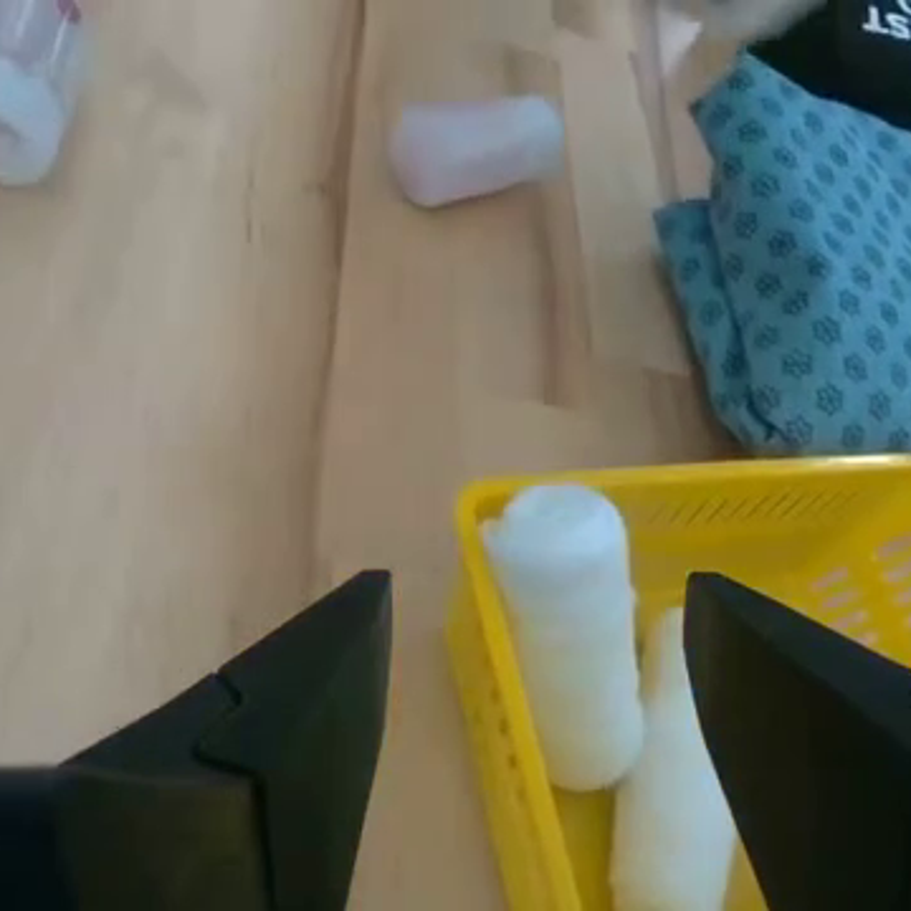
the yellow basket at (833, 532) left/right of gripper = right
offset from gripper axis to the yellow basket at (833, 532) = right by 99 millimeters, then down by 53 millimeters
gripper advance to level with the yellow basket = 132 millimeters
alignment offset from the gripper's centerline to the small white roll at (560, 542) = right by 7 millimeters, then down by 22 millimeters
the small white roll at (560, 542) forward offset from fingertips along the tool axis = 62 millimeters
